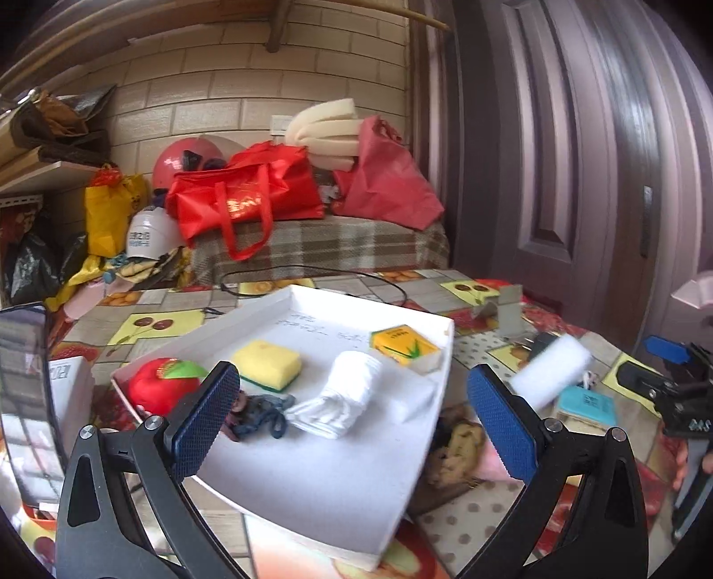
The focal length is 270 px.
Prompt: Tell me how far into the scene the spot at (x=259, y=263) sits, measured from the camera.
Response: Somewhere near 26.2 in.

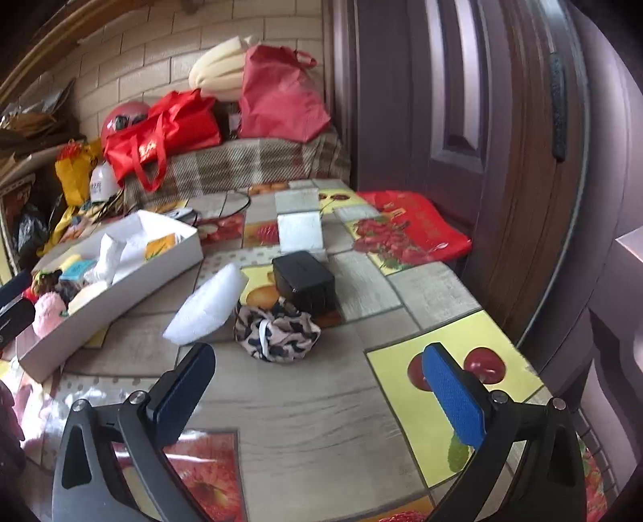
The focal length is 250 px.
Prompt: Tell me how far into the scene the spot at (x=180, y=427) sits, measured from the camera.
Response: Somewhere near 2.6 in.

